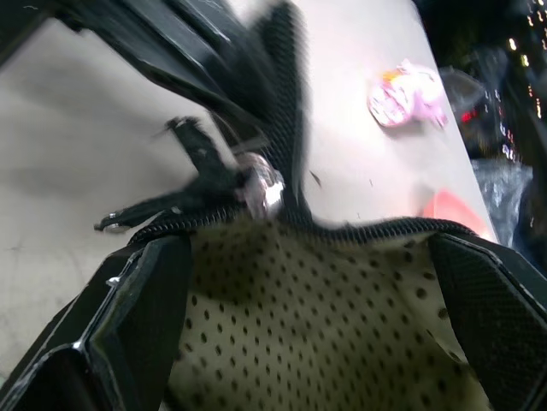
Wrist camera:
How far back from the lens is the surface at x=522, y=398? It's about 63 mm away.
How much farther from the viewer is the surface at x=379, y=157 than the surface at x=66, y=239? The surface at x=379, y=157 is farther by 213 mm.
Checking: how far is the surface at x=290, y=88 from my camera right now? The surface at x=290, y=88 sits about 92 mm away.
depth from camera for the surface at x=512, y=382 Around 65 mm.
